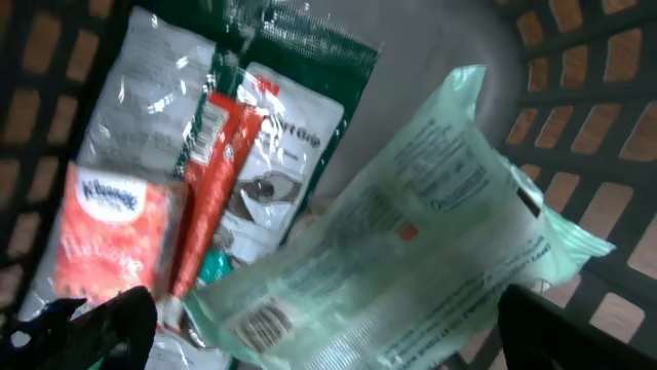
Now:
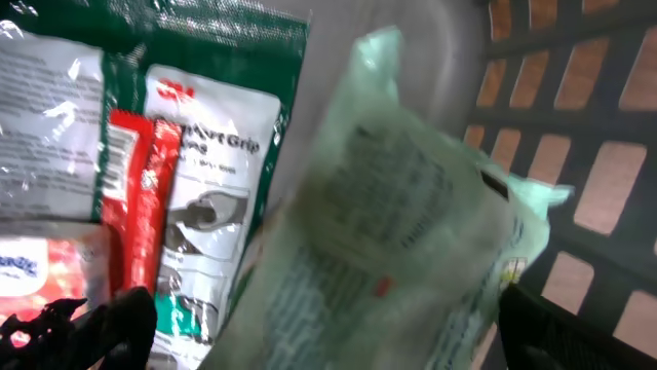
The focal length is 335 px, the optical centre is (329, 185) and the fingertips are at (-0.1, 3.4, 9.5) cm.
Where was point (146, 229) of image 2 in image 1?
[217, 192]
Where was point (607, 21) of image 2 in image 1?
[622, 90]
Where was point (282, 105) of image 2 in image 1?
[345, 113]
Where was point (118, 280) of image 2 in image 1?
[185, 229]
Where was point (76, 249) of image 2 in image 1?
[167, 194]
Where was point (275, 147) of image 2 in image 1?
[332, 146]
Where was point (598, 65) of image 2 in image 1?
[609, 124]
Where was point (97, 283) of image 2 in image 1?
[173, 227]
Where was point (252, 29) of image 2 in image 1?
[333, 48]
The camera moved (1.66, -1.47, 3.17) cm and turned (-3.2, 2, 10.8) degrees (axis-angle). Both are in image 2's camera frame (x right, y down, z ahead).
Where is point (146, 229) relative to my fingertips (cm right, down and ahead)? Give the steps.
Match in image 1: (217, 192)
Lens distortion: small
Without the rotation = (217, 192) rotated by (3.2, -2, -10.8) degrees = (206, 196)
Parallax in x = 206 - 146 = 60 px
Pixels from centre = 206 - 329 = -123 px
Depth = (focal length * move right - pixels from centre * move ahead) / parallax = (335 * 1.66 - (-123) * 3.17) / 60 = (556.1 - (-389.91)) / 60 = 946.01 / 60 = 15.8 cm
Right of the camera = (x - centre x) * depth / focal length = (146 - 329) * 15.8 / 335 = -8.6 cm
Down from the camera = (y - centre y) * depth / focal length = (229 - 185) * 15.8 / 335 = 2.1 cm
From the fingertips = (right, down, depth) - fingertips = (-8.6, 2.1, 15.8) - (-0.1, 3.4, 9.5) = (-8.5, -1.3, 6.3) cm
Between the fingers? no
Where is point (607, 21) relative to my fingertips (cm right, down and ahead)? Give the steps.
Match in image 1: (622, 90)
Lens distortion: small
Without the rotation = (622, 90) rotated by (3.2, -2, -10.8) degrees = (584, 20)
Parallax in x = 584 - 607 = -23 px
Pixels from centre = 584 - 329 = 255 px
Depth = (focal length * move right - pixels from centre * move ahead) / parallax = (335 * 1.66 - 255 * 3.17) / (-23) = (556.1 - 808.35) / (-23) = -252.25 / (-23) = 11.0 cm
Right of the camera ~ 9.3 cm
Down from the camera ~ -5.5 cm
From the fingertips = (right, down, depth) - fingertips = (9.3, -5.5, 11.0) - (-0.1, 3.4, 9.5) = (9.4, -8.9, 1.5) cm
Between the fingers? no
